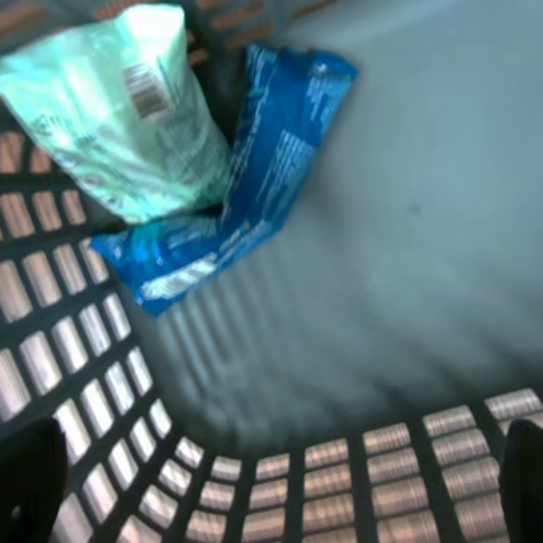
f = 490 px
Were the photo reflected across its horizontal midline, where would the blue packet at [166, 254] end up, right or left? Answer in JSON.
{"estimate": "left"}

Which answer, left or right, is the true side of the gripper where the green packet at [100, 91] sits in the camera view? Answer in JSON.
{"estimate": "left"}

